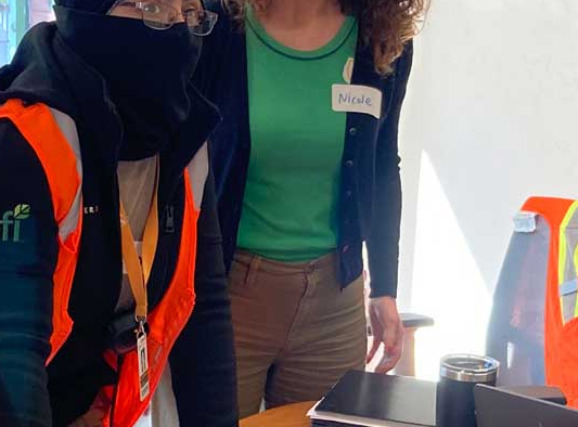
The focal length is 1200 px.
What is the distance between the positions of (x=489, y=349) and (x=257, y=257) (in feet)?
2.77

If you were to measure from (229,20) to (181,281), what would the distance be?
0.82 metres

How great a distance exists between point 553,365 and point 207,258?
1.31 metres

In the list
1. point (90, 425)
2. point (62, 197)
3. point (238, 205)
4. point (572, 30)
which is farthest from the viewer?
point (572, 30)

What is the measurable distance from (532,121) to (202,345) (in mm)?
2293

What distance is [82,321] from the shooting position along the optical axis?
1506 millimetres

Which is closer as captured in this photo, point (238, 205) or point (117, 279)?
point (117, 279)

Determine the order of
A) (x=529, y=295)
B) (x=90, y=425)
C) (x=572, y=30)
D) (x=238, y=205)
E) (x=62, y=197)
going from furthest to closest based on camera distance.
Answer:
(x=572, y=30), (x=529, y=295), (x=238, y=205), (x=90, y=425), (x=62, y=197)

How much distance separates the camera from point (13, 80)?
4.90 feet

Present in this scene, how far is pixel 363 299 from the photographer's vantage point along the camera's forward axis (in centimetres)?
250

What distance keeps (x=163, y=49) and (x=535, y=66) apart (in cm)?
242

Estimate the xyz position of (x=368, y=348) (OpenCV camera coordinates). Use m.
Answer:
(0.18, 0.30, 2.68)

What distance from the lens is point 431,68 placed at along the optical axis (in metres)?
3.98

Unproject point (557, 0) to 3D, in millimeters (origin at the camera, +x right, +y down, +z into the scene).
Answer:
(792, -627, 3656)

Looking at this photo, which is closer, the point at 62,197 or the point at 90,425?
the point at 62,197

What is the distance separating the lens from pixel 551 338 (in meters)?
2.77

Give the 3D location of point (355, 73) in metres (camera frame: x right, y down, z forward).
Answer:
(0.13, -0.27, 2.38)

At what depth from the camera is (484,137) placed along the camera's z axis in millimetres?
3885

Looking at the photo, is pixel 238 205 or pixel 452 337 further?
pixel 452 337

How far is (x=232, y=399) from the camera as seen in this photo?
167cm

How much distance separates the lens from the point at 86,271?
1479 millimetres

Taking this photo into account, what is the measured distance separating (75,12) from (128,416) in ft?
1.76

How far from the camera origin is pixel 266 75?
228 cm
